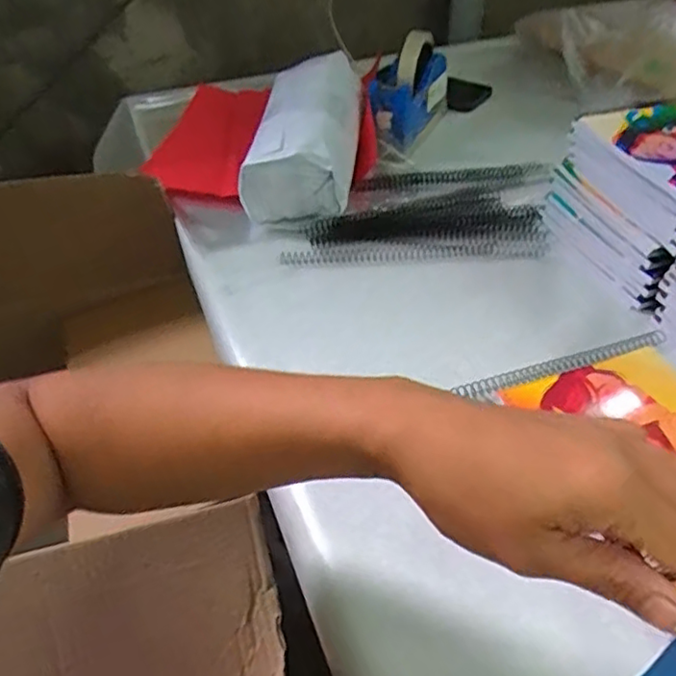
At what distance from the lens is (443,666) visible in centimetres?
34.9

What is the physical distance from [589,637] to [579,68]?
752mm

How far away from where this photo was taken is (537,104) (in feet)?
2.838

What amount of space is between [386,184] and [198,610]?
455 millimetres

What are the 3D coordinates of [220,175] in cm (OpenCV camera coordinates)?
(-14.3, -19.8, 76.1)

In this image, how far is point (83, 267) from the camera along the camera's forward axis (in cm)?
72.6

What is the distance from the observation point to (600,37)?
0.814 m

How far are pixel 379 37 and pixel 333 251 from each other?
0.616m

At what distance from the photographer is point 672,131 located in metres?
0.563

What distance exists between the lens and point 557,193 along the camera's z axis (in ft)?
2.062

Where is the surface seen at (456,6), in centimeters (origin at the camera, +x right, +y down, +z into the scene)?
(20.5, -57.4, 107.6)

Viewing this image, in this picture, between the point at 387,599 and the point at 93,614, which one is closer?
the point at 387,599

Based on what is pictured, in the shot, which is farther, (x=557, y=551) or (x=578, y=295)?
(x=578, y=295)

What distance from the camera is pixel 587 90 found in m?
0.847

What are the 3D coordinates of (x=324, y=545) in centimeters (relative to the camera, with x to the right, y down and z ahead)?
(-0.9, 13.3, 40.3)

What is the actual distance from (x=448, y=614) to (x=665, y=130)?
0.462 metres

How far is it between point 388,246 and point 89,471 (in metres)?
0.392

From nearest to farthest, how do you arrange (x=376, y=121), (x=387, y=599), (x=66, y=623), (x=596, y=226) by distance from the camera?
1. (x=387, y=599)
2. (x=66, y=623)
3. (x=596, y=226)
4. (x=376, y=121)

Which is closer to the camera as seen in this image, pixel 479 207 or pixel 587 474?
pixel 587 474

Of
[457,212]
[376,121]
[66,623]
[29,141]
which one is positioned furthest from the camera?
[29,141]

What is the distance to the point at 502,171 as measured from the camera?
71.4 centimetres

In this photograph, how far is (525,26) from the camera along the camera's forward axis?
953mm

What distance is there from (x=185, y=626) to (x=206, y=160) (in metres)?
0.514
